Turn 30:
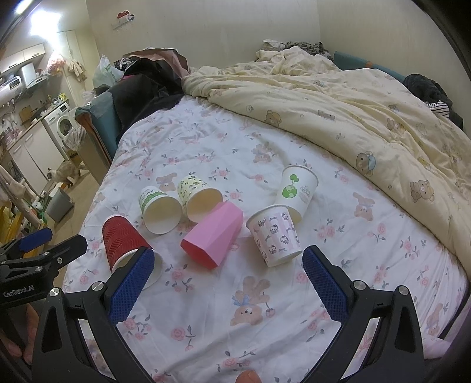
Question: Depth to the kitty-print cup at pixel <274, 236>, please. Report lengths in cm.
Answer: approx. 22.6 cm

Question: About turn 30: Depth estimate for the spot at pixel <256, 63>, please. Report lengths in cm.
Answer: approx. 99.5 cm

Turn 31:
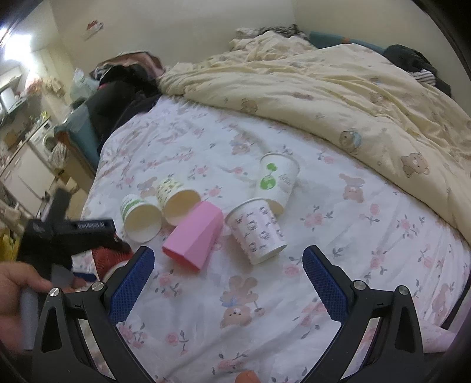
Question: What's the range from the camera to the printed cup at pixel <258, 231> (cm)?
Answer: approx. 21.6 cm

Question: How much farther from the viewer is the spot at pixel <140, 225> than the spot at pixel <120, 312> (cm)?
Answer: approx. 22.1 cm

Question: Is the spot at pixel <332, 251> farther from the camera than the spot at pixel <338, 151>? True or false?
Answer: false

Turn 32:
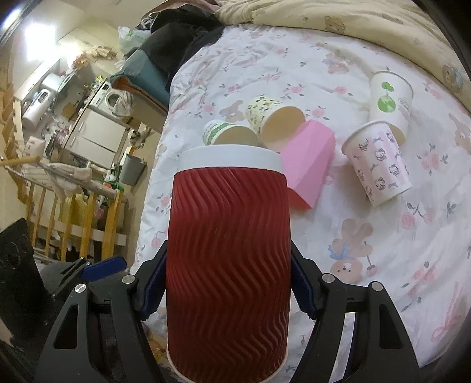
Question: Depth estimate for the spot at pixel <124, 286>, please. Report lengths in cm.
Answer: approx. 6.7 cm

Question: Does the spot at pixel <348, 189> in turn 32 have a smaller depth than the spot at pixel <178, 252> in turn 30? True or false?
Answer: true

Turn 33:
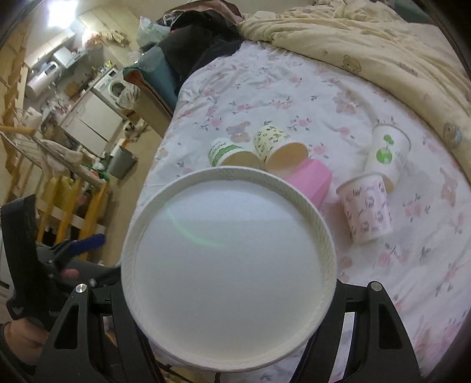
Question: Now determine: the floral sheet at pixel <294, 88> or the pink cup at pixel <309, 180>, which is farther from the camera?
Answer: the floral sheet

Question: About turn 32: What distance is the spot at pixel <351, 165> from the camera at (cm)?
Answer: approx. 18.1 cm

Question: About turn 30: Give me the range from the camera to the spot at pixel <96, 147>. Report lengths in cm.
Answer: approx. 51.7 cm

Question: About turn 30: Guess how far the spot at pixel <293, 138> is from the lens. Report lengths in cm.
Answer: approx. 44.5 cm

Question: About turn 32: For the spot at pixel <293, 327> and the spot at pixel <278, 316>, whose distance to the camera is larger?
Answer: the spot at pixel <293, 327>

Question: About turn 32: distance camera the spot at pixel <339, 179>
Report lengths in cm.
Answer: approx. 18.6 cm

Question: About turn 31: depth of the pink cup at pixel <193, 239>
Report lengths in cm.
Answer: approx. 23.3 cm

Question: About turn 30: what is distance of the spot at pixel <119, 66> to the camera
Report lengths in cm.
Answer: approx. 91.3 cm

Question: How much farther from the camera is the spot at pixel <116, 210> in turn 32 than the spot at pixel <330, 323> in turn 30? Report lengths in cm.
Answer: 113.5 cm

